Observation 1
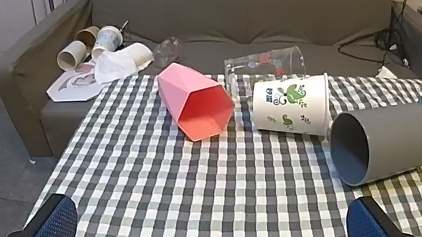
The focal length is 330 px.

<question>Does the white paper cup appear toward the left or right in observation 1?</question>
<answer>right</answer>
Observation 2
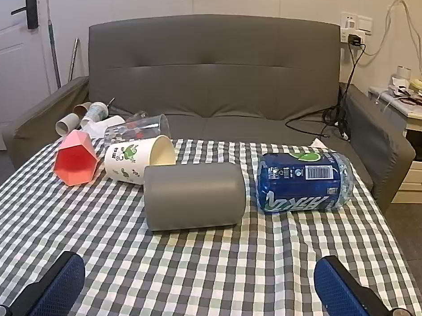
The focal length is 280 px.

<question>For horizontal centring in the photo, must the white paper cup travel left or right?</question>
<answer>right</answer>
